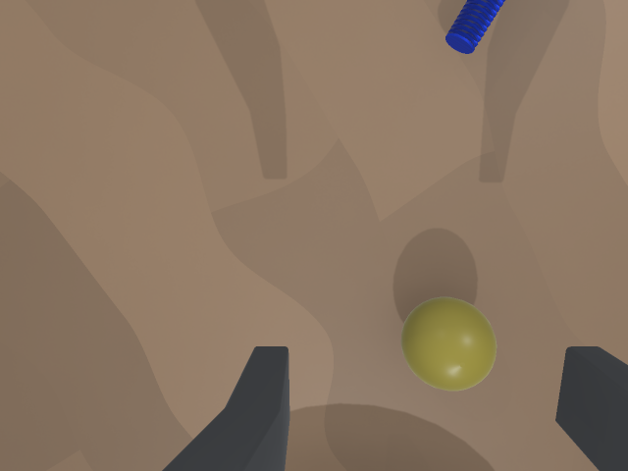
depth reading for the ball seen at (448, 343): 4.6 in
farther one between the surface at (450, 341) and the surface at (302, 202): the surface at (302, 202)
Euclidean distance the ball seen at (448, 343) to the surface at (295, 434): 3.0 in
